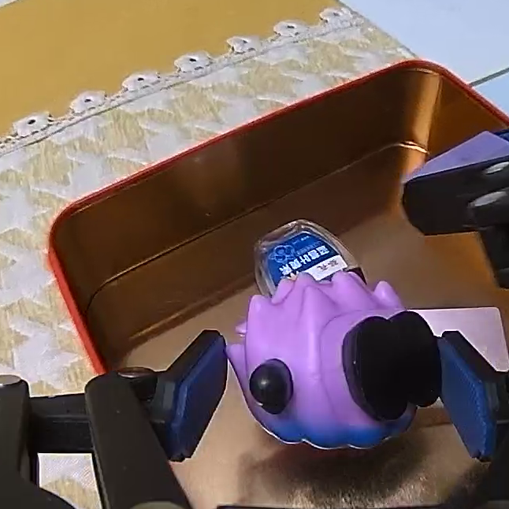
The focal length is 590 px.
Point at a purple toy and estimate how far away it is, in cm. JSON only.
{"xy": [334, 365], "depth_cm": 13.0}
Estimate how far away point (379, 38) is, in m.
0.380
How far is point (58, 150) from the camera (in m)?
0.304
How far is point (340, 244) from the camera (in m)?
0.244
